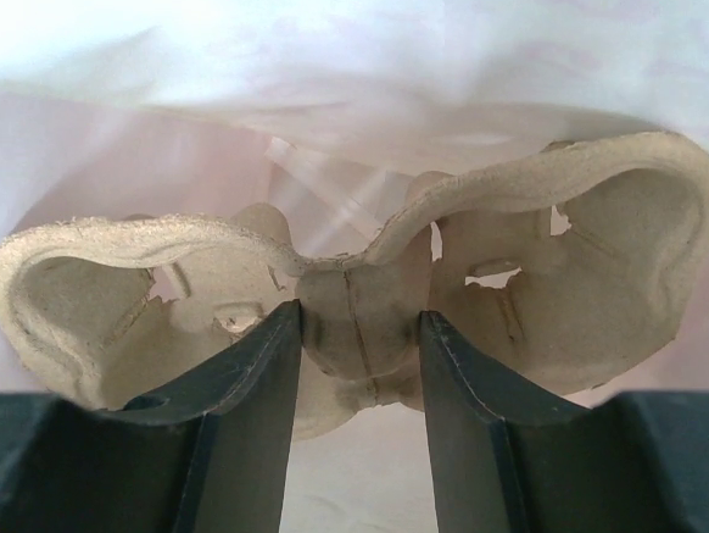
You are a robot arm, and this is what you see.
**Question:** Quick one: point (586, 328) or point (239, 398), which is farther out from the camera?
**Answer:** point (586, 328)

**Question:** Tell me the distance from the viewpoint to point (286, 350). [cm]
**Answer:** 11.5

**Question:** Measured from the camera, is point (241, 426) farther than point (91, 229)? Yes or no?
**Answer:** No.

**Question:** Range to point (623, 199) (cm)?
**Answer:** 13.9

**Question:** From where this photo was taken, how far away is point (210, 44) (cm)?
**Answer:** 17.8

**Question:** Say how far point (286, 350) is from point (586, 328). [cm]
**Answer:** 9.9

